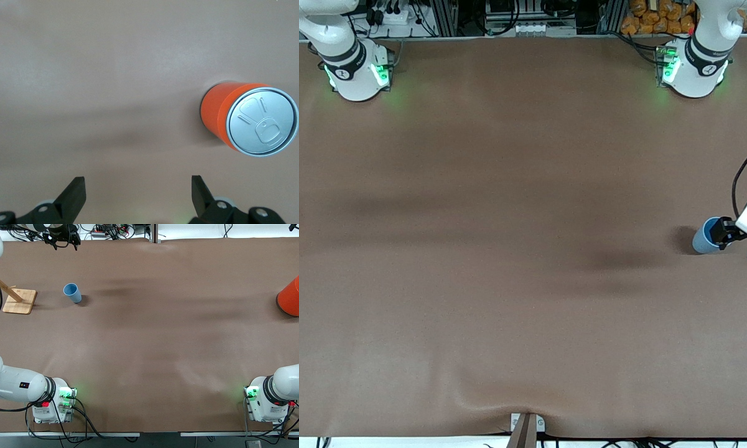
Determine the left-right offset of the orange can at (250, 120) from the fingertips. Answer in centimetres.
right by 24.0 cm
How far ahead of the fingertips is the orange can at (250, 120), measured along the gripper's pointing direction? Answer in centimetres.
about 24.8 cm
